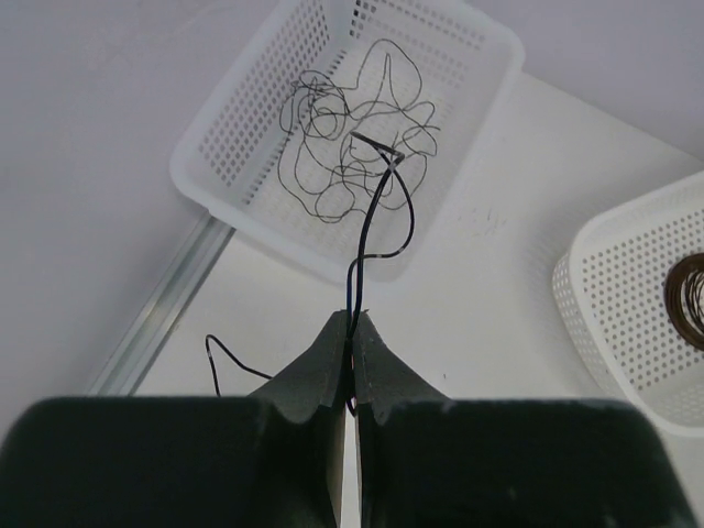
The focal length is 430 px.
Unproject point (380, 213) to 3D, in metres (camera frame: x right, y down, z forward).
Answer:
(0.031, -0.069, 0.526)

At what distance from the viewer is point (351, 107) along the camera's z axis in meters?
0.558

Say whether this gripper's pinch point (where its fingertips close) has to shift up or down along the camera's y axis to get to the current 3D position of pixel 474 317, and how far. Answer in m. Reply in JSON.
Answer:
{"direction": "down", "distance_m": 0.038}

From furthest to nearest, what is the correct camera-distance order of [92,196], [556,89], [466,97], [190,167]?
[556,89], [466,97], [190,167], [92,196]

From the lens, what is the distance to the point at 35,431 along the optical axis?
0.106 feet

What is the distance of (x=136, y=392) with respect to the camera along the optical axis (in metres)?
0.462

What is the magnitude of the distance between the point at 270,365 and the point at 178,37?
12.86 inches

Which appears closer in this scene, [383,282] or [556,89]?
[383,282]

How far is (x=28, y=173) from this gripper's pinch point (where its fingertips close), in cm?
26.7

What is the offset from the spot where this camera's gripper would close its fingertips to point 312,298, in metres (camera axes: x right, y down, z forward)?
(-0.047, 0.015, 0.351)

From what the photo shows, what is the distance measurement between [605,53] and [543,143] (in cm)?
12.2

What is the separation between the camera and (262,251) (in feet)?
1.670

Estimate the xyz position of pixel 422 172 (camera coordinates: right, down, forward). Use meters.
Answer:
(0.085, -0.123, 0.540)

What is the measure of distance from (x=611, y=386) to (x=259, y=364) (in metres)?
0.381

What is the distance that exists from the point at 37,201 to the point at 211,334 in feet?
0.737

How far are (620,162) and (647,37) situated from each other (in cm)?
15.3

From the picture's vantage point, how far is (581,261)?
0.535 metres

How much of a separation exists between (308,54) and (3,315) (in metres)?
0.429

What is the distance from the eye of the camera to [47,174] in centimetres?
29.9

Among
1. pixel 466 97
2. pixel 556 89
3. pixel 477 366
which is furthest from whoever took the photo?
pixel 556 89

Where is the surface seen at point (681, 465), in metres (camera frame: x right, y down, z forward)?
(0.374, 0.223, 0.488)

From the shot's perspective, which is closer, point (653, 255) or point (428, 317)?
point (428, 317)

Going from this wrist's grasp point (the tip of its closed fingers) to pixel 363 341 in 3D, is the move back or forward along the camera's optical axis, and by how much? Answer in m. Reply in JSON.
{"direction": "back", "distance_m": 0.039}

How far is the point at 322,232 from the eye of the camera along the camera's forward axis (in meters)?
0.515

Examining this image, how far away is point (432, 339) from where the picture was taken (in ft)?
1.641

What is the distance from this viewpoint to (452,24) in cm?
51.3

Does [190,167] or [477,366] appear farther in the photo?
[477,366]
